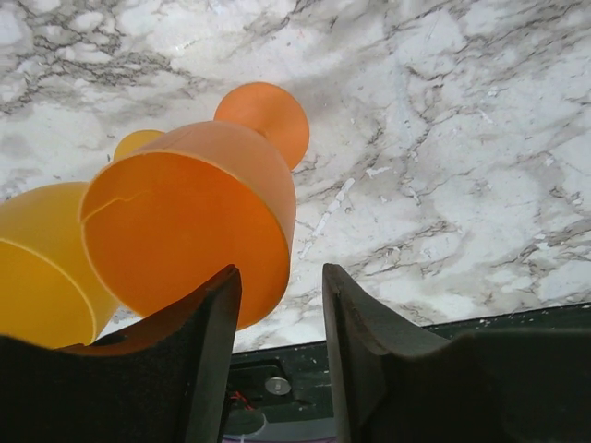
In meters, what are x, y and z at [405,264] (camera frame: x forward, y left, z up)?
(0.328, -0.097, -0.034)

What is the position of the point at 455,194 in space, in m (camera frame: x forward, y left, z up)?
(0.291, -0.126, 0.026)

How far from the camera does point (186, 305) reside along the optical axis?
0.320ft

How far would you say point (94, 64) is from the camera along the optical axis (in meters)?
0.263

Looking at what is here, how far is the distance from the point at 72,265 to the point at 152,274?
0.107ft

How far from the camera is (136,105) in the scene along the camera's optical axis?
0.276 m

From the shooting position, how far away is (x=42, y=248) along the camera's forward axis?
14.8 cm

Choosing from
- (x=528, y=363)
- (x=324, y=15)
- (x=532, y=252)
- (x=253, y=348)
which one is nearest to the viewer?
(x=528, y=363)

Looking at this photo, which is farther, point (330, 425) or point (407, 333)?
point (330, 425)

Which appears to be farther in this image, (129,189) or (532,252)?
(532,252)

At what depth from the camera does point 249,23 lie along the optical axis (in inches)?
9.52

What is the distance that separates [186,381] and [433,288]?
0.300 metres

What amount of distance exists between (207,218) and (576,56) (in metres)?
0.258

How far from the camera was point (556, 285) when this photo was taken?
0.326 meters

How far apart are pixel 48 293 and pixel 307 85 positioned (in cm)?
20.7

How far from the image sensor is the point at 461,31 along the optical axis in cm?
23.4

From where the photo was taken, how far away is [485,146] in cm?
27.0

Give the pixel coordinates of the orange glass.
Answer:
(195,222)
